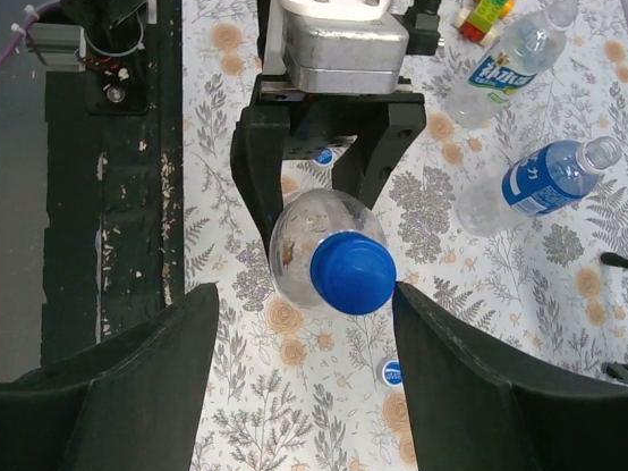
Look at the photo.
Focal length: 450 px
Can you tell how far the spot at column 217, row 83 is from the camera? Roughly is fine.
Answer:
The depth is 55 centimetres.
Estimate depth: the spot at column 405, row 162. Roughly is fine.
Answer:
58 centimetres, roughly.
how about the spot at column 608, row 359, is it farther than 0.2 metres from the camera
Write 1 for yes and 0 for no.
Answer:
1
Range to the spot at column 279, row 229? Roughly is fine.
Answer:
Somewhere near 23 centimetres.
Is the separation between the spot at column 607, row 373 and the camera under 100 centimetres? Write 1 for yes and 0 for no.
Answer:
1
